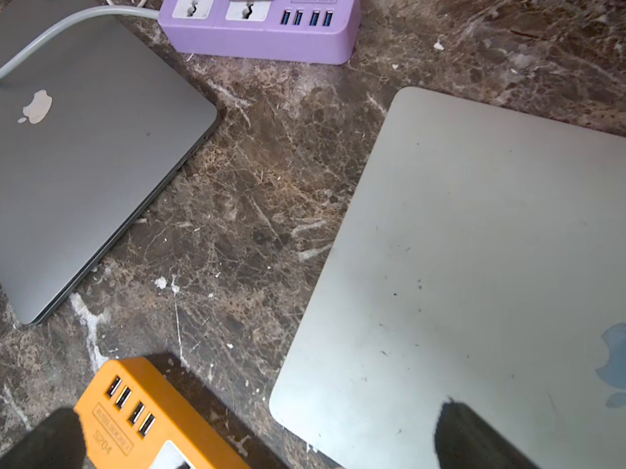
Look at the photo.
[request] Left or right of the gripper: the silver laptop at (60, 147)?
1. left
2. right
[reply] 1
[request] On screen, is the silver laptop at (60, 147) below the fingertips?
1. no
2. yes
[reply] 1
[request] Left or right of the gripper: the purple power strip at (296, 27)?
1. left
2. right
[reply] 2
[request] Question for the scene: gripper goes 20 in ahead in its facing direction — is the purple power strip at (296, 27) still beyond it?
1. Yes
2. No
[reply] 2
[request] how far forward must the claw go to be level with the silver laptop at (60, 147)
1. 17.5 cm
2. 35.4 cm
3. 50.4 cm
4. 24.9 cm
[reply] 4
